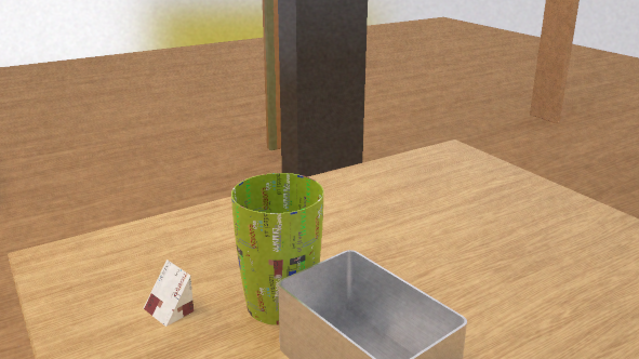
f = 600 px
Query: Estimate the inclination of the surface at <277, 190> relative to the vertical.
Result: 2°
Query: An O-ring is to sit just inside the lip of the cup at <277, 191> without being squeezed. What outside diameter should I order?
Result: 3.6 inches
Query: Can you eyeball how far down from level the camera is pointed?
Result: 25°
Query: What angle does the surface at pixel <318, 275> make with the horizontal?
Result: 90°
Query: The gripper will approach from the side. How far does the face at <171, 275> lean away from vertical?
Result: 37°
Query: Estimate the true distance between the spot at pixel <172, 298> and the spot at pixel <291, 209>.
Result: 6.2 inches
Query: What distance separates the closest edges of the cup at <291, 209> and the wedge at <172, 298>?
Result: 2.0 inches
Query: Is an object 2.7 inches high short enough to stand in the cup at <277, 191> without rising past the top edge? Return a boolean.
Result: true
